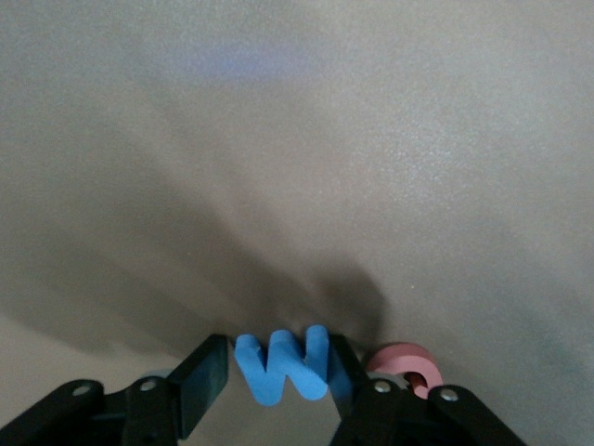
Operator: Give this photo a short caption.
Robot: Gripper holding a blue foam-like piece
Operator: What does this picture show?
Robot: A black two-fingered gripper holds a blue zigzag piece shaped like a W or M above a plain greyish surface, with a pink curved piece partly hidden behind the right finger.
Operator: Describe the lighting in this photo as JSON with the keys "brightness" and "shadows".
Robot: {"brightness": "dim", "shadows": "soft, dark shadows on the surface"}
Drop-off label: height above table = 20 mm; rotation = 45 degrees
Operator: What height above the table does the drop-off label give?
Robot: 20 mm
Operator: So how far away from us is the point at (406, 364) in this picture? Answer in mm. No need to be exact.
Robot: 146
